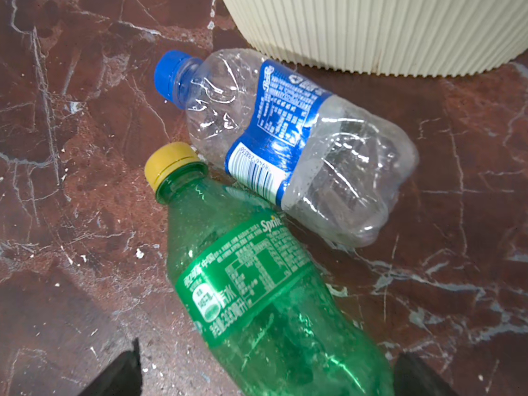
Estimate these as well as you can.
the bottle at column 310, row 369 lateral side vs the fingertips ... right
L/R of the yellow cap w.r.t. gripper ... left
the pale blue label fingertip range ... 89mm
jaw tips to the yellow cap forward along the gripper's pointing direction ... 93mm
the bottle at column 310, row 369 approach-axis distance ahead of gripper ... 15mm
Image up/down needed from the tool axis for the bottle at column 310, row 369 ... down
